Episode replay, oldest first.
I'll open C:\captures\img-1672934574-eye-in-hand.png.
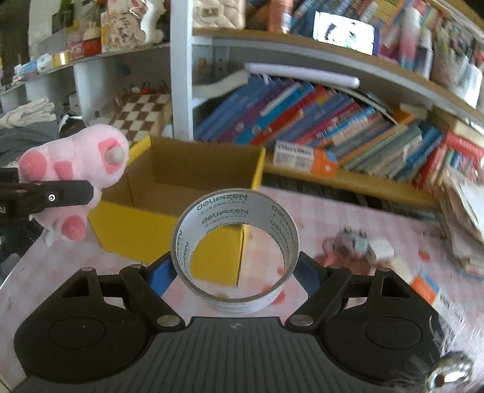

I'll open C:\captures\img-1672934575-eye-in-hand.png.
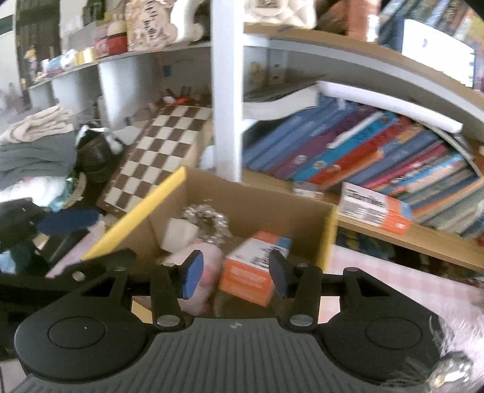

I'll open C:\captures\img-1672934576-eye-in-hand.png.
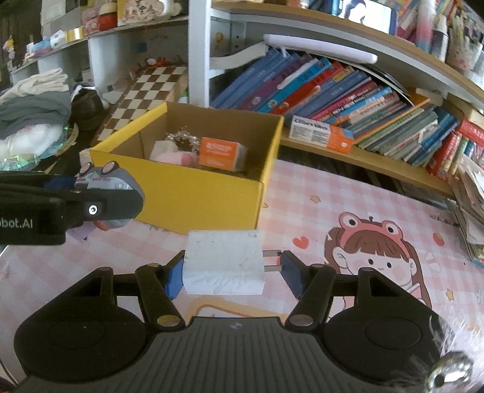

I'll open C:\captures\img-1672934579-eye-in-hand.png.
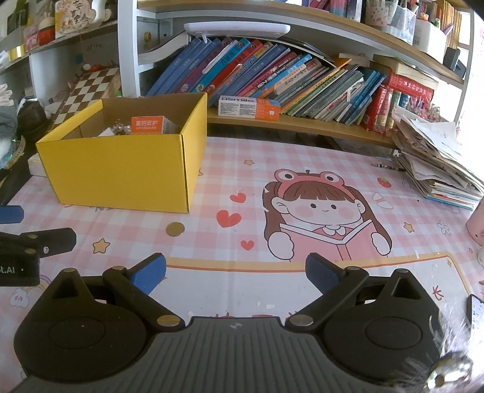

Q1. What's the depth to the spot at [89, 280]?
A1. About 74 mm.

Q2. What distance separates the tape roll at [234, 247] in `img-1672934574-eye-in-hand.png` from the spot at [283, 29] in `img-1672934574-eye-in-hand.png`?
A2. About 399 mm.

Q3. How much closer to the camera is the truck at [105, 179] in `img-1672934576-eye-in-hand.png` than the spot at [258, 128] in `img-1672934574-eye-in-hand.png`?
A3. 390 mm.

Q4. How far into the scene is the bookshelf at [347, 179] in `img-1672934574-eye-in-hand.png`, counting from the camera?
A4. About 491 mm.

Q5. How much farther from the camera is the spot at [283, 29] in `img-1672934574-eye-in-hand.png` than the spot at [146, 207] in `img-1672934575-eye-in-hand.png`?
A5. 44 mm.

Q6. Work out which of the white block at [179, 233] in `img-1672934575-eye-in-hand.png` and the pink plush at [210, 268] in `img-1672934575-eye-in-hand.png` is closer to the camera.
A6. The pink plush.

